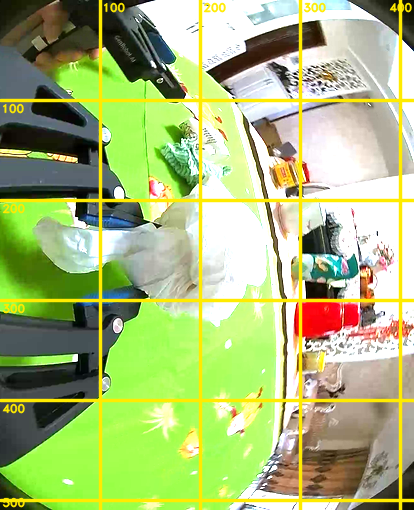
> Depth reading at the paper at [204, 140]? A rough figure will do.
0.24 m
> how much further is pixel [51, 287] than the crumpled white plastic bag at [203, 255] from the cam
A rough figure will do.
0.03 m
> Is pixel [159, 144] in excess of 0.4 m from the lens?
no
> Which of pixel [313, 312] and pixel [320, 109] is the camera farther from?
pixel [320, 109]
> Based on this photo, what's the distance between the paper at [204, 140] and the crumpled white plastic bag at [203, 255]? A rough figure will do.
0.22 m
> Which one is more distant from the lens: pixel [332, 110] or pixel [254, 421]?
pixel [332, 110]
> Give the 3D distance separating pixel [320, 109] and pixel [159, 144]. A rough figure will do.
4.36 m
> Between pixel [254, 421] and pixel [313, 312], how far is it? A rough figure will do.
0.40 m
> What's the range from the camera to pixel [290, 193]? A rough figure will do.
2.13 m
